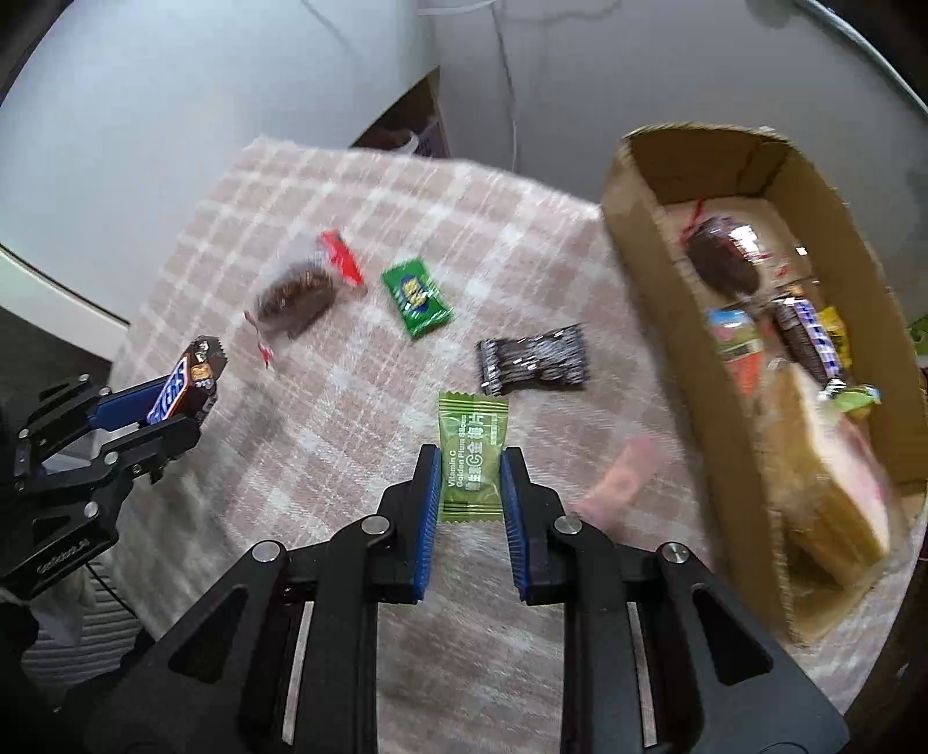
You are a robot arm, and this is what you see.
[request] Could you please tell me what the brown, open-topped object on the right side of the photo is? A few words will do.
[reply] An open cardboard box
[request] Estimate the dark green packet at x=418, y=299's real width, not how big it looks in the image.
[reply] Approx. 24 millimetres.
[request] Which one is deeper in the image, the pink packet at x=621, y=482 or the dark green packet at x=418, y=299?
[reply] The dark green packet.
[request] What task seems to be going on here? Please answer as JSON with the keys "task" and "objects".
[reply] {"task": "picking up wrapped snacks from the table, probably to sort them into the box", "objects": ["wrapped snacks", "cardboard box", "robot grippers"]}
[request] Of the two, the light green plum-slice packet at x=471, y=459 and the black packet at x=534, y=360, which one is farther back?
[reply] The black packet.
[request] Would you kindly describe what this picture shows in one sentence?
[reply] Two robot grippers are holding wrapped snacks over a table with a checked cloth, where more packaged treats lie scattered beside an open cardboard box containing other snacks.
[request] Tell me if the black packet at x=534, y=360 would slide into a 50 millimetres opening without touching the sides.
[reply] Yes.
